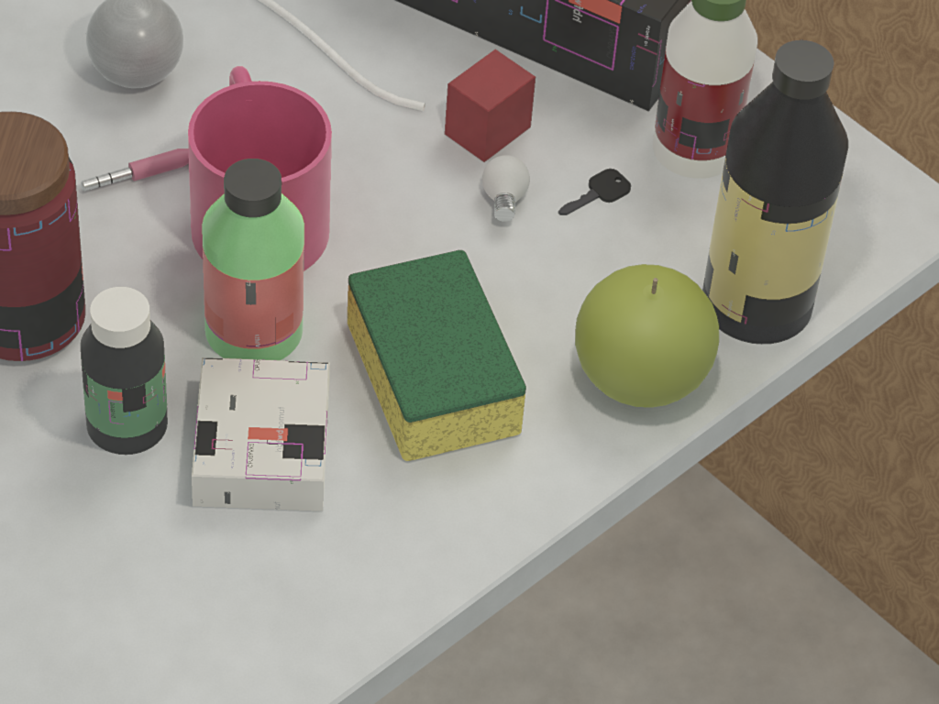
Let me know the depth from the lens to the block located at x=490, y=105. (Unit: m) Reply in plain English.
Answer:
I'd say 1.66 m.
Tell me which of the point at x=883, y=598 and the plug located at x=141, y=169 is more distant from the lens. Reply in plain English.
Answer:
The point at x=883, y=598 is the farther one.
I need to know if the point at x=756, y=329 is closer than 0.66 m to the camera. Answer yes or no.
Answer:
No
